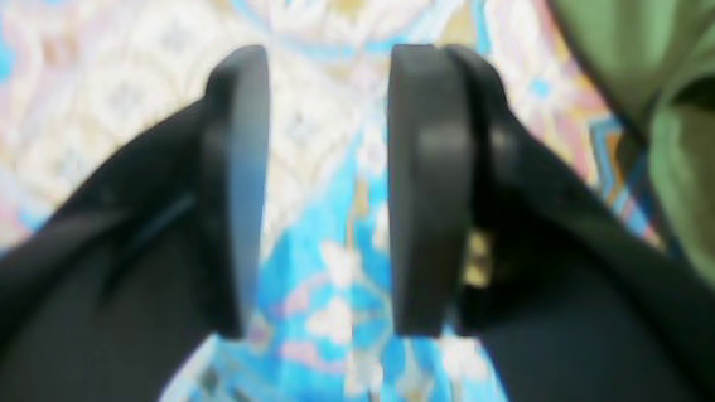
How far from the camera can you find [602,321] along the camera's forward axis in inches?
2.88

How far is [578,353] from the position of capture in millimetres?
78

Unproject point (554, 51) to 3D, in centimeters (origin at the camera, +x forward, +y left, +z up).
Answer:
(24.0, -7.0, 5.4)

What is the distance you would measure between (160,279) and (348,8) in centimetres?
17.3

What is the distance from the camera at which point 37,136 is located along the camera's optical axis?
8.97 inches

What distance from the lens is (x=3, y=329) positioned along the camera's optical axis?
63 mm

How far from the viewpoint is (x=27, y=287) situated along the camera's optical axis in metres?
0.069

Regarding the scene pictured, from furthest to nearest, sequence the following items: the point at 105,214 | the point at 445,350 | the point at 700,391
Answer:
the point at 445,350
the point at 105,214
the point at 700,391

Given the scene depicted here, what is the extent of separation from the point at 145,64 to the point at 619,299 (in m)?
0.199

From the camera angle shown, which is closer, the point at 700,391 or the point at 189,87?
the point at 700,391

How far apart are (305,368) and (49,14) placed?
5.89 inches

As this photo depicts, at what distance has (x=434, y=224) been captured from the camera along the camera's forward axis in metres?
0.091

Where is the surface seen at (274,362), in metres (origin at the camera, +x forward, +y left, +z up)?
(0.221, 0.026, -0.050)

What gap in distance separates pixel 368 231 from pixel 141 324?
145mm

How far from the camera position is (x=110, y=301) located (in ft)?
0.252

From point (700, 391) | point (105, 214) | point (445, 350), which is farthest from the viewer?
point (445, 350)

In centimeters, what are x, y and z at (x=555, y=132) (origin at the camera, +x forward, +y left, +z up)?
(23.5, -6.8, 2.4)

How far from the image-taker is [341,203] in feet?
0.750

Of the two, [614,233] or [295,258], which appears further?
[295,258]

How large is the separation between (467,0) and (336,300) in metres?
0.115

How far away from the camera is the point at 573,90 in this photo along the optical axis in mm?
238

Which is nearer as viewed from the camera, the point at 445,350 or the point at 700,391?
the point at 700,391

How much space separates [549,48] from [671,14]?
0.047 metres
